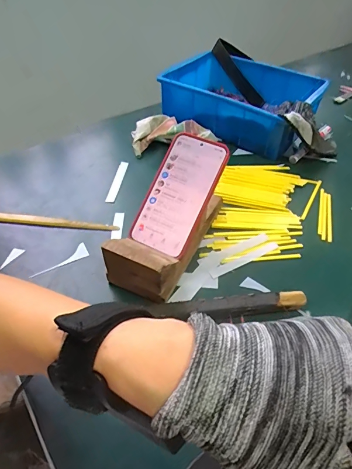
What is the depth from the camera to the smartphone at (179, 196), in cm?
46.3
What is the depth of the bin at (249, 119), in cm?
72.2
